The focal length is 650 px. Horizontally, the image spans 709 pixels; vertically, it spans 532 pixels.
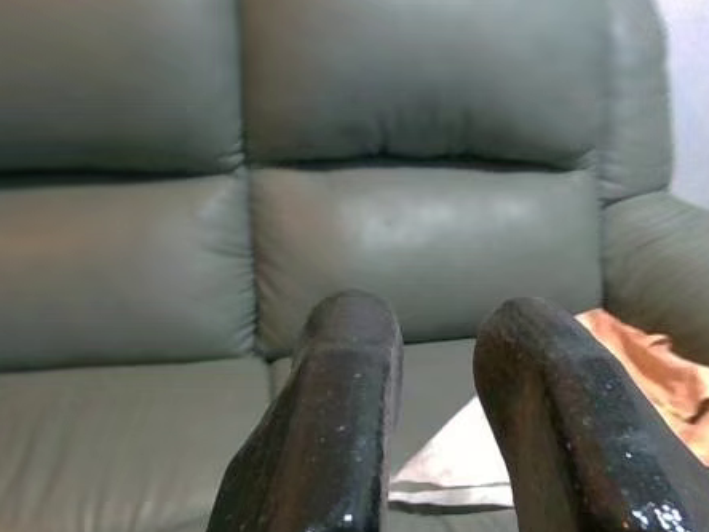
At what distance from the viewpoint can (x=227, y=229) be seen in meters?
0.876

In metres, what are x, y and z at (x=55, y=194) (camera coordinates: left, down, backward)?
(0.391, -0.094, -0.871)

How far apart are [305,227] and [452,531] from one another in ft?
1.446

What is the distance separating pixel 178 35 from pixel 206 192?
201 millimetres

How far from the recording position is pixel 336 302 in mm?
99

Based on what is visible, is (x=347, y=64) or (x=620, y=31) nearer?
(x=347, y=64)

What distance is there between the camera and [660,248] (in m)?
0.894

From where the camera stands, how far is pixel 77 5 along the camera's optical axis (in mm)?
832

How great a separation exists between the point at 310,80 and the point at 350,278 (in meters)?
0.264

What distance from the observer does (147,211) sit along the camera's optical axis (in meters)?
0.865

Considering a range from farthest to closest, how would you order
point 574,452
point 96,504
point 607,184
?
point 607,184 > point 96,504 > point 574,452

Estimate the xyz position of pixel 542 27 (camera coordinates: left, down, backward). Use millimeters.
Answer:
(-261, -331, -883)

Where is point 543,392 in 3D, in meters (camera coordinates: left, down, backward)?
(-0.021, 0.014, -0.072)

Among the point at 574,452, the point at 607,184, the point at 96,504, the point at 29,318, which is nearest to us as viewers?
the point at 574,452

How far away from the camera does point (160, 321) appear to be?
84.8cm

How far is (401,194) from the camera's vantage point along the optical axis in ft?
2.944

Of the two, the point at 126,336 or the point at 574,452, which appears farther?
the point at 126,336

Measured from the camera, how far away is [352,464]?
0.061m

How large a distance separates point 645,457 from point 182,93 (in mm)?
857

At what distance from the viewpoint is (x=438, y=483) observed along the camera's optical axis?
63.9 cm

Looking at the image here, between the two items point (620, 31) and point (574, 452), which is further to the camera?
point (620, 31)

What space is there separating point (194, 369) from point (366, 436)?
0.817 m

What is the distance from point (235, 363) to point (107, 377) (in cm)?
15.6
